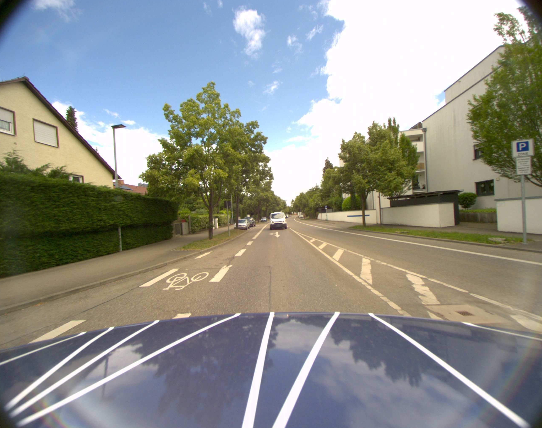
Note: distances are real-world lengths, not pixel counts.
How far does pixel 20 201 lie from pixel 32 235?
1.04 m

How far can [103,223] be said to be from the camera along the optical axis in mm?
7960

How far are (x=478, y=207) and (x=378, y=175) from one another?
25.8 ft

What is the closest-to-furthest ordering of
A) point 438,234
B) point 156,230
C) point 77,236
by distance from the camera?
point 77,236, point 438,234, point 156,230

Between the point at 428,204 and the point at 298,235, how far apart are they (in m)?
9.78

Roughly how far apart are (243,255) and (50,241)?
6.51 meters

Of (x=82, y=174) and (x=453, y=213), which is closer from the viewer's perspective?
(x=453, y=213)

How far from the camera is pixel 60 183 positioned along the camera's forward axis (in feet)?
23.3

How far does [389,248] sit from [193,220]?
15859mm

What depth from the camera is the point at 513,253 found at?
20.8 feet

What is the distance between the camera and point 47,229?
6.10 metres

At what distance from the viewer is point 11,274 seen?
5520mm

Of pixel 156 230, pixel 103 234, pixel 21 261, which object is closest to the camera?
pixel 21 261

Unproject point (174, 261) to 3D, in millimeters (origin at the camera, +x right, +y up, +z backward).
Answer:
(-3769, -1859, -7489)

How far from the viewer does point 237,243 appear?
12537 millimetres

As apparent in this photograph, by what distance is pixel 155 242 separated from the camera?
12.4 m

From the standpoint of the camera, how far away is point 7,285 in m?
5.21

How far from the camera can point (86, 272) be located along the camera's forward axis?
251 inches

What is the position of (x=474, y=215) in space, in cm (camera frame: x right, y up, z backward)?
(1425, -12, -1336)

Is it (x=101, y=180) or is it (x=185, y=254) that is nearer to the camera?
(x=185, y=254)

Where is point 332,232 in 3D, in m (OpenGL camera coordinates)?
(5.39, -1.61, -16.71)

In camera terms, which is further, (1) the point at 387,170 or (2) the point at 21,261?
(1) the point at 387,170

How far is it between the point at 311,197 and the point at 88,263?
6086 centimetres
